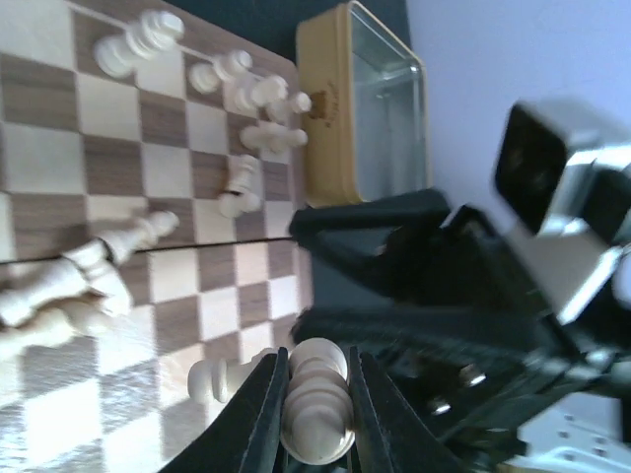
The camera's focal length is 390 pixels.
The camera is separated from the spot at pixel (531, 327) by 13.6 cm.
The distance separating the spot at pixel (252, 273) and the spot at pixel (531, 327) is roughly 18.2 cm.
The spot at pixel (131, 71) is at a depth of 20.5 cm.
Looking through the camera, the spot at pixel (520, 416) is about 15.3 cm away.
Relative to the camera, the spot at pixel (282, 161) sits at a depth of 30.2 cm.
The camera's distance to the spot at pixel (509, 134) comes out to 15.5 cm.
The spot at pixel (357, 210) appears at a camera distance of 18.1 cm.
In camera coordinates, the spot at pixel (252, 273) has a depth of 27.2 cm.
